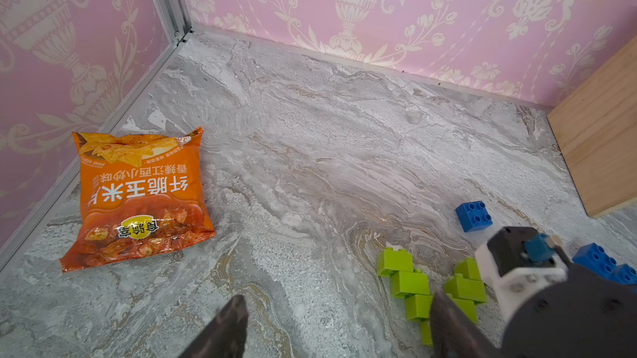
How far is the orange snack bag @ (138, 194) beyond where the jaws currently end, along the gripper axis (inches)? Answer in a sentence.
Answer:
In the gripper's forward direction, the gap from the tips to the orange snack bag @ (138, 194) measures 6.1 inches.
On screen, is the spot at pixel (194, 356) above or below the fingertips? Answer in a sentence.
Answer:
The spot at pixel (194, 356) appears below the fingertips in the frame.
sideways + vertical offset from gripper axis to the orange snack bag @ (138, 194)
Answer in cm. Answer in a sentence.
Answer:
The in-plane displacement from the gripper axis to the orange snack bag @ (138, 194) amounts to 20.1 centimeters left and 6.3 centimeters down.
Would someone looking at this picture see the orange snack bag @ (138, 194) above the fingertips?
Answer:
Yes.
